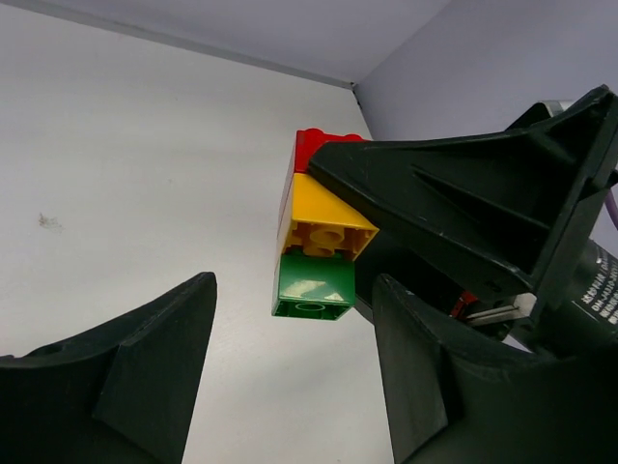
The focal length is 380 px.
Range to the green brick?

0.144 metres

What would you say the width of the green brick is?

0.031 metres

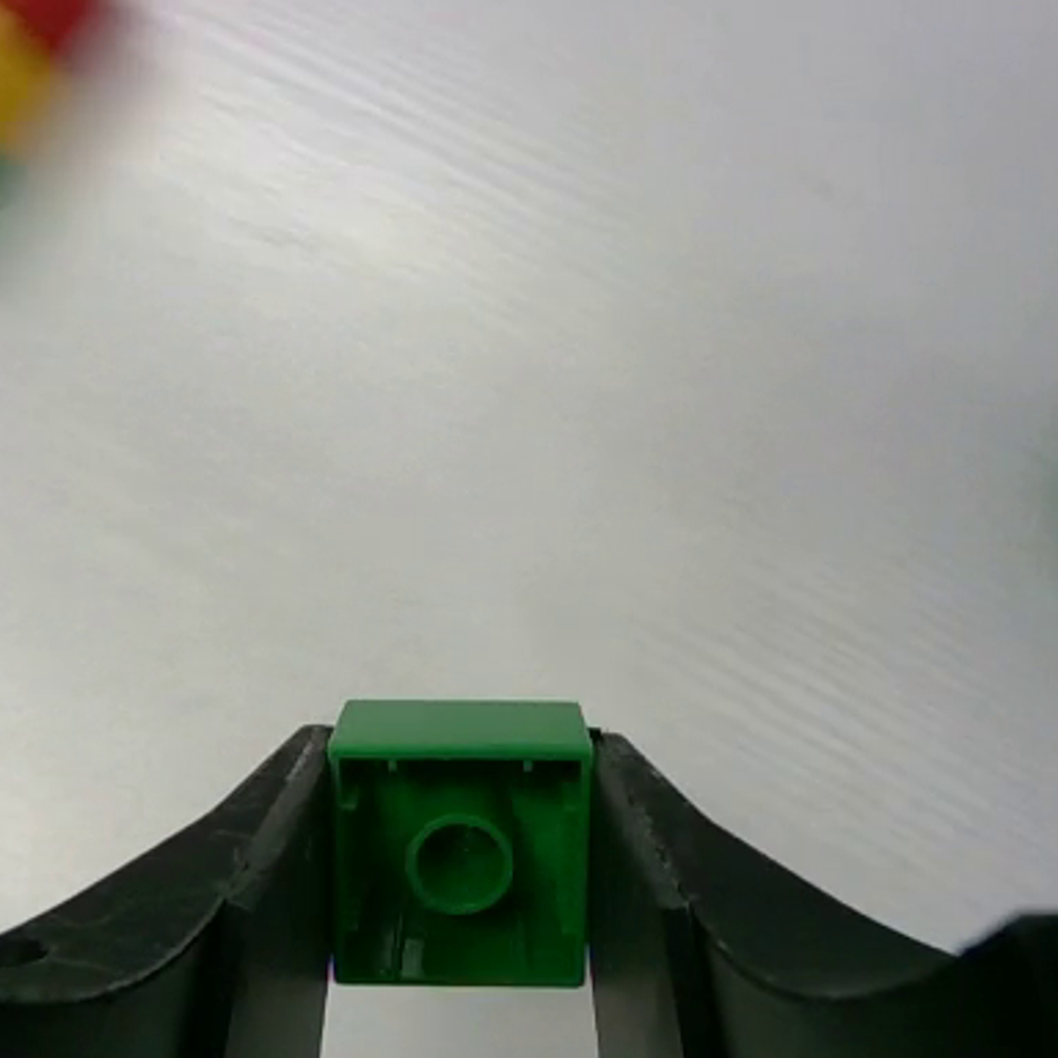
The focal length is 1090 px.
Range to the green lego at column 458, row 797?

0.128 metres

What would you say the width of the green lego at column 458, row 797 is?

0.029 metres

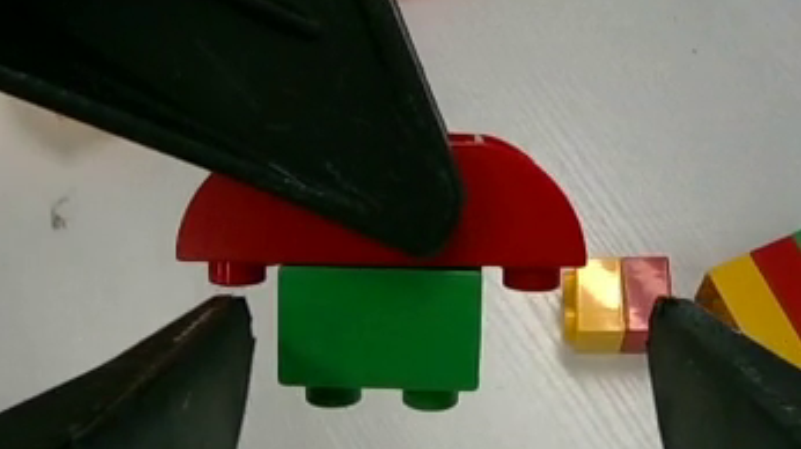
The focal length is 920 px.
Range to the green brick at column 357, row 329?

0.141 metres

